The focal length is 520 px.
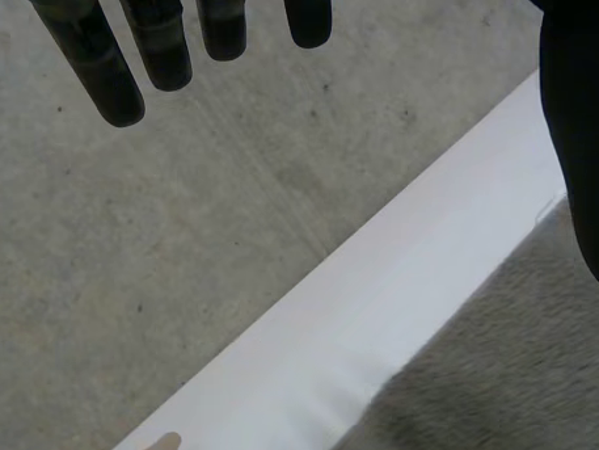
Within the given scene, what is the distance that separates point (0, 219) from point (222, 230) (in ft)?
0.746

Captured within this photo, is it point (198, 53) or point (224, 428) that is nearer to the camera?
point (224, 428)

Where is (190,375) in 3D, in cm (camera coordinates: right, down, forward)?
(-12.5, 17.4, 59.5)

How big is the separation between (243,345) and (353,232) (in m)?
0.206

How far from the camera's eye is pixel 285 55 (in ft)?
2.109

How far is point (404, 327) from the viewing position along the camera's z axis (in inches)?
13.98

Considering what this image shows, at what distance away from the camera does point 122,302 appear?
0.574 metres

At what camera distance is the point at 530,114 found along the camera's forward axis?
591mm

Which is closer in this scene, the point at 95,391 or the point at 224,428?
the point at 224,428

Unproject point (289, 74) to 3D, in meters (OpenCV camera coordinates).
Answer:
(-0.012, -0.186, 0.644)

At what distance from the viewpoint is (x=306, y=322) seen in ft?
1.628

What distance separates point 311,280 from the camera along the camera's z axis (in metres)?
0.614

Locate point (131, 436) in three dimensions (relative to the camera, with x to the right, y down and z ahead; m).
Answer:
(-0.182, 0.230, 0.559)

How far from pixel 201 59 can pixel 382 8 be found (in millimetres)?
257

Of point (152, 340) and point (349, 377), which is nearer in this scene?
point (349, 377)

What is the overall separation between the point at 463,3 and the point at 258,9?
0.306 meters

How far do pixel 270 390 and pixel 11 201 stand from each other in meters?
0.339

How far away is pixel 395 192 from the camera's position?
2.262 feet

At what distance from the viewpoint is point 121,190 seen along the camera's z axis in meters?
0.576

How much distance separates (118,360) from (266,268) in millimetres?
195

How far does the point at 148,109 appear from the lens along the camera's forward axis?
1.928 feet
